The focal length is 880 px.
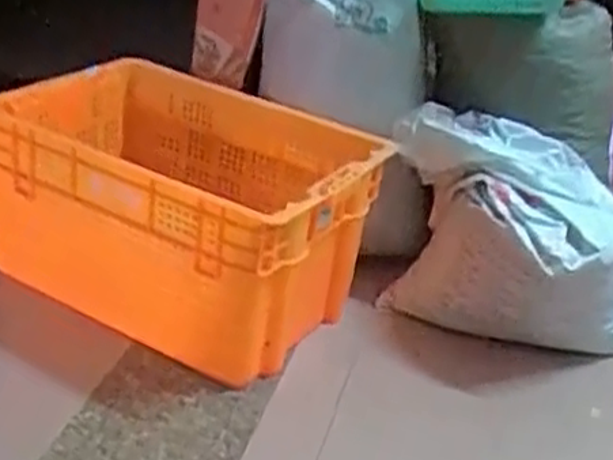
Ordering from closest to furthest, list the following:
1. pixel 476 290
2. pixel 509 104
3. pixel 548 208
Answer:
pixel 548 208
pixel 476 290
pixel 509 104

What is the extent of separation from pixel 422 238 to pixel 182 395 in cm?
60.5

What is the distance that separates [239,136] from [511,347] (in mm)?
632

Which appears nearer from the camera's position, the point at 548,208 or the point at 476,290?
the point at 548,208

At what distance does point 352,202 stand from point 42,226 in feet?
1.661

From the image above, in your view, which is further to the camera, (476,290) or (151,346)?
(476,290)

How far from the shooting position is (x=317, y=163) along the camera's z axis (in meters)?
1.533

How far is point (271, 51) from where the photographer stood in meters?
1.784

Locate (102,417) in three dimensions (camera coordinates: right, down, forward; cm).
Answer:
(-29.7, 27.2, 127.6)

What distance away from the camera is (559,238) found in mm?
1449

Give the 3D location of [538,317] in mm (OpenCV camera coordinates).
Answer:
(411, 155, 1560)

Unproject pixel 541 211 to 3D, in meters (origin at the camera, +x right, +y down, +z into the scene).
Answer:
(0.398, -0.031, 1.492)

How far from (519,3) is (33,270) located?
98.2cm

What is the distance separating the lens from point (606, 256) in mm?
1454

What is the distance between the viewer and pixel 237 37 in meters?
1.803

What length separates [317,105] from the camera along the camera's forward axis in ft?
5.898

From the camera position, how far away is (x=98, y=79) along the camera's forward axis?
1385mm

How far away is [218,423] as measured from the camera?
1324mm

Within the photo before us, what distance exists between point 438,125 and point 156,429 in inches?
28.89

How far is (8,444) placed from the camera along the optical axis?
5.871 ft

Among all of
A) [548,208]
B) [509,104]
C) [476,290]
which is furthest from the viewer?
[509,104]

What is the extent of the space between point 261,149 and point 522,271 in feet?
1.666

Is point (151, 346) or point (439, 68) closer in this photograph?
point (151, 346)
